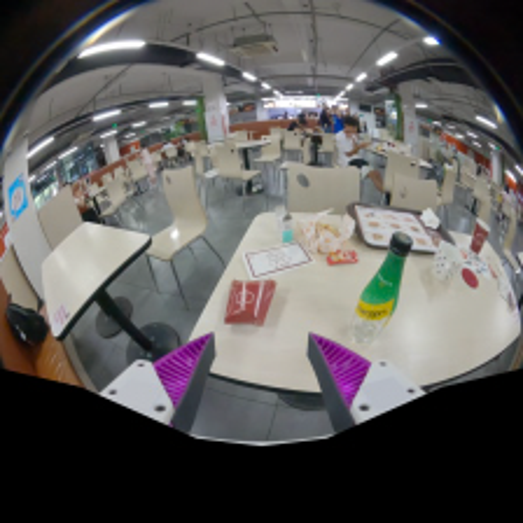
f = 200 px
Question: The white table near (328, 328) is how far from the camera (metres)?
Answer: Estimated at 0.350 metres.

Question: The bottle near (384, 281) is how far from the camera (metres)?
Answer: Estimated at 0.243 metres.

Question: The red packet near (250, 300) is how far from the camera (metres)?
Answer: Estimated at 0.382 metres.

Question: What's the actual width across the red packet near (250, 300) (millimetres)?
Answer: 86 millimetres or so.

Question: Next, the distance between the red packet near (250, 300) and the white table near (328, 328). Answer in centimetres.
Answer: About 15.5 centimetres, straight-line.

